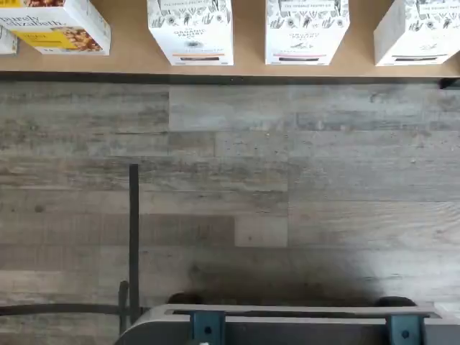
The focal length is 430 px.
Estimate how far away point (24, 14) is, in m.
0.658
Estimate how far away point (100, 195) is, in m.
0.895
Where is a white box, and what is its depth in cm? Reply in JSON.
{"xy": [192, 30], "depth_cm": 66.0}
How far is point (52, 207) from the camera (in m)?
0.900
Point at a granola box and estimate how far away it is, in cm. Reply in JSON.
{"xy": [417, 32], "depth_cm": 64.0}
